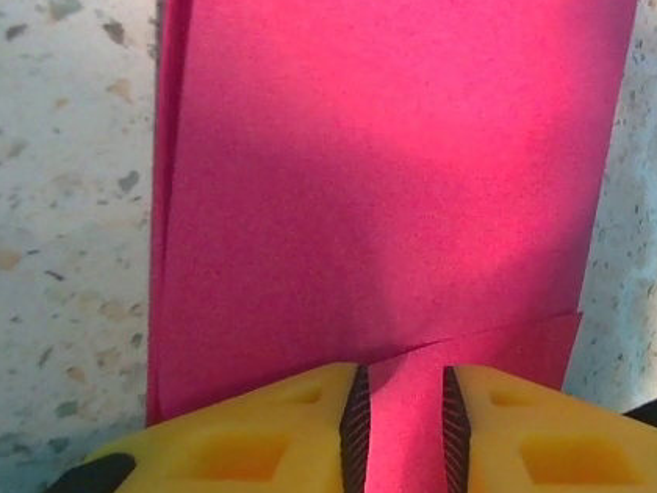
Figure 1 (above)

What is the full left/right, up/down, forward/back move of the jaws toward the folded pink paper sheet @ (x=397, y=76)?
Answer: left by 0.2 cm, up by 4.3 cm and forward by 2.2 cm
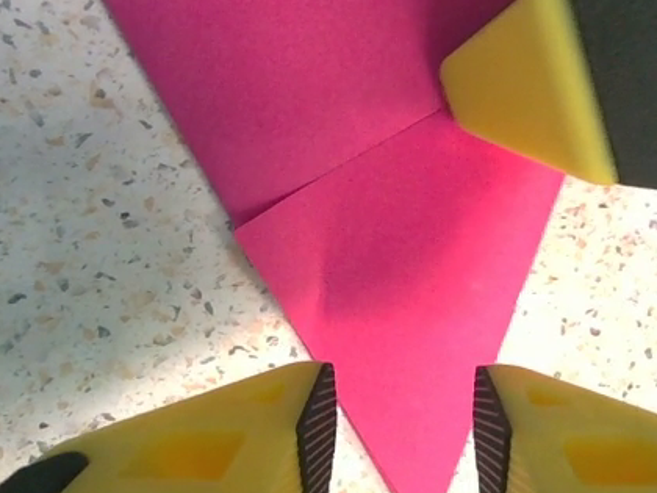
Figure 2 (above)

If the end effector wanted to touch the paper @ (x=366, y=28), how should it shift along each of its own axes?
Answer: left by 1.0 cm, up by 3.7 cm and forward by 7.3 cm
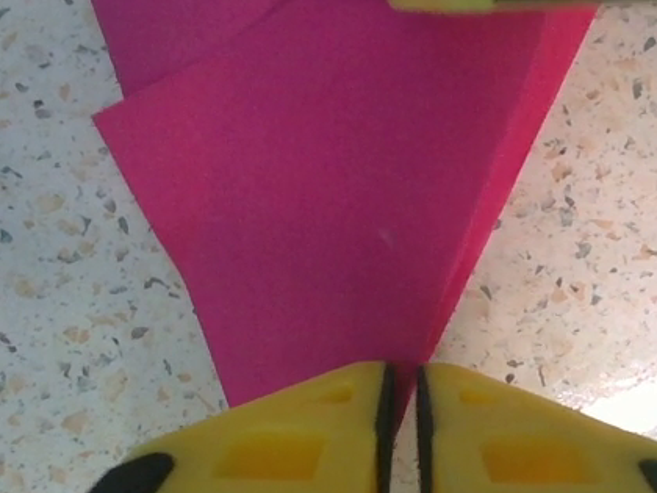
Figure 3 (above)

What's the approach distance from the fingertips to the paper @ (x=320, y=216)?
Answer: approx. 2.1 cm
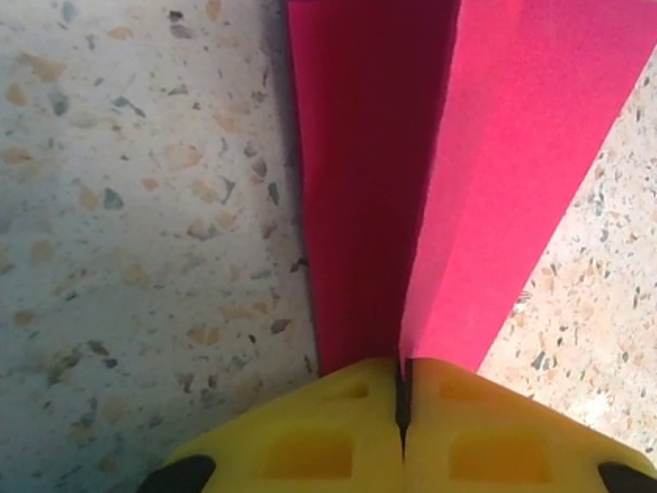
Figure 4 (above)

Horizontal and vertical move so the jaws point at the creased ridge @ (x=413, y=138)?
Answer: right by 0.1 cm and up by 3.7 cm
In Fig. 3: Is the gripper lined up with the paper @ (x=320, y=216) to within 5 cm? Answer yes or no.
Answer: yes
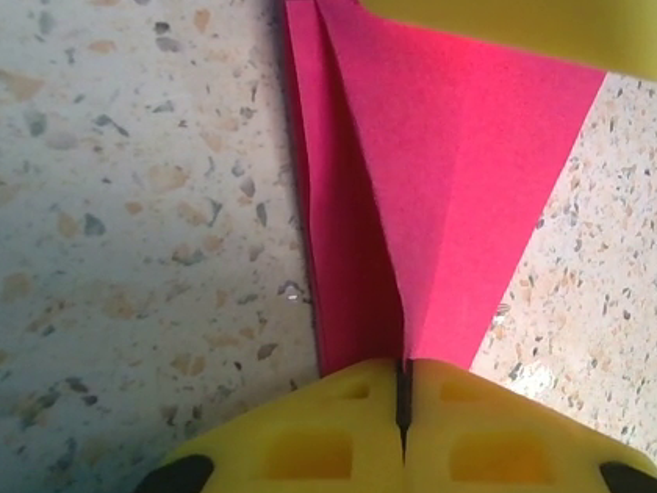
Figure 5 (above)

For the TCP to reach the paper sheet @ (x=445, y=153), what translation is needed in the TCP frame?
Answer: right by 0.6 cm, up by 3.0 cm and forward by 2.2 cm
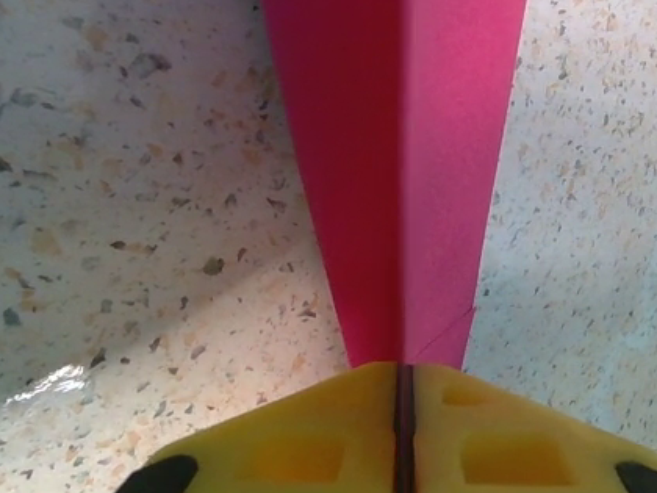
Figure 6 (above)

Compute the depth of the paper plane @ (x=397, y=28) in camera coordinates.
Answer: approx. 8.8 cm
